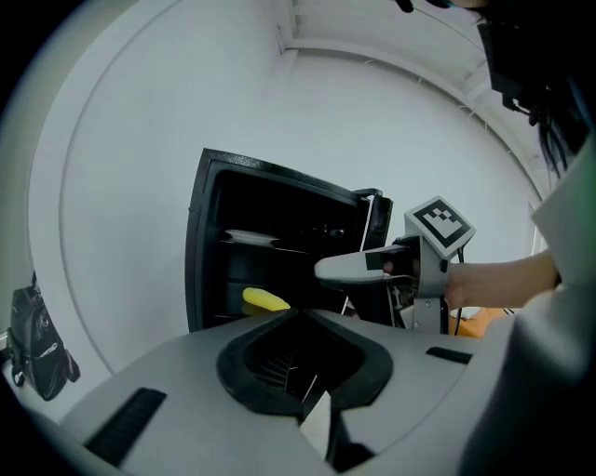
Am I right that point (423, 281) is closer to the camera than point (280, 138), or not? Answer: yes
Between point (396, 172) and point (359, 284), which is nearer the lens? Answer: point (359, 284)
Where along the depth axis is point (418, 304), counting from the camera? Answer: 10.2 centimeters
For this image, is the camera closer to point (242, 172) or not, when compared with point (400, 323)? Answer: no
